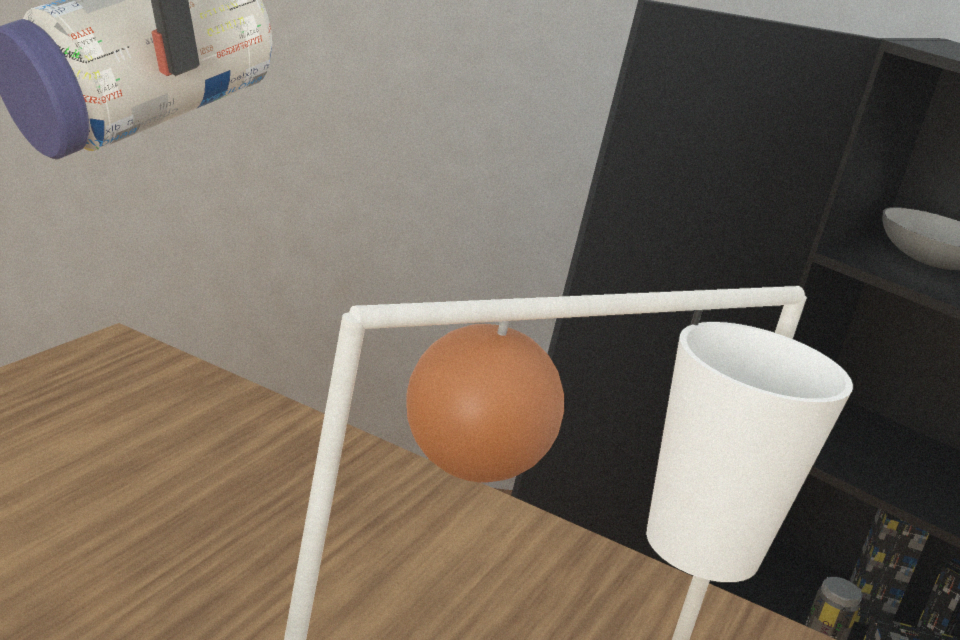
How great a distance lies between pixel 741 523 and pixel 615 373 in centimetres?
116.7

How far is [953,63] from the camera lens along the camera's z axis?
5.170 ft

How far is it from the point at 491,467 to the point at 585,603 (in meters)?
0.430

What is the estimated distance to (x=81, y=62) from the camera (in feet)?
1.737

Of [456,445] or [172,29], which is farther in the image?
[172,29]

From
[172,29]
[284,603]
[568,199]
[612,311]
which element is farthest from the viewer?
[568,199]

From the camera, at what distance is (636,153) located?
152.4 cm

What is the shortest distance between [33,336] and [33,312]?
5.7 centimetres

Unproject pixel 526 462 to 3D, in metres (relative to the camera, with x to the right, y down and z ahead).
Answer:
(0.019, 0.058, 0.474)

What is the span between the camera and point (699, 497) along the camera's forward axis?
20.22 inches

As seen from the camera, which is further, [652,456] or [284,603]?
[652,456]

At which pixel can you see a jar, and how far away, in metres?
(113, 68), 0.537 metres

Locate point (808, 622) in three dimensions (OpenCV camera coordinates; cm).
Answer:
(53.9, 49.6, 191.9)

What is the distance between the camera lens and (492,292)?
2.625 m

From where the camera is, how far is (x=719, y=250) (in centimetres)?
166.2

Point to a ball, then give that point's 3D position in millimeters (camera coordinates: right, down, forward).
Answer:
[485, 403], at (2, 33, 458)

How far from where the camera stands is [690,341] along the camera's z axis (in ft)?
1.754

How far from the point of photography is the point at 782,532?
221.2 centimetres

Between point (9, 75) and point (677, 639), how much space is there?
451mm
